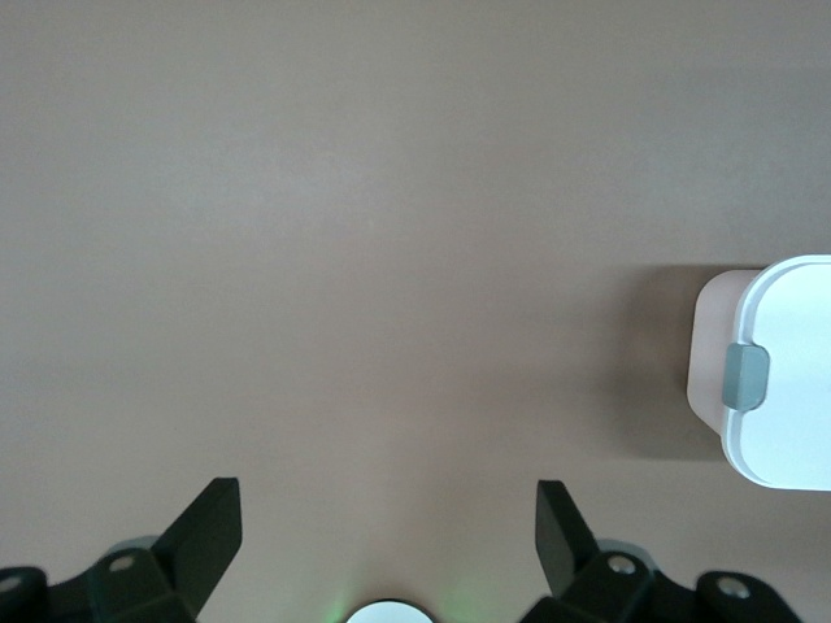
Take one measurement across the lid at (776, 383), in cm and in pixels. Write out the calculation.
Actual span ≈ 22.5 cm
Edges: (776, 264), (776, 487)
Apparent span = 487 - 264 = 223 px
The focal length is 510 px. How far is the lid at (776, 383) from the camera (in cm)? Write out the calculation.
Depth = focal length * actual span / apparent span = 510 * 22.5 / 223 = 51.5 cm
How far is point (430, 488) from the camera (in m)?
0.681
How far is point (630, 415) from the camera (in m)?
0.658
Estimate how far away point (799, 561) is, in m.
0.684
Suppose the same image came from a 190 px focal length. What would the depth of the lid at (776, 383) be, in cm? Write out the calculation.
Depth = focal length * actual span / apparent span = 190 * 22.5 / 223 = 19.2 cm
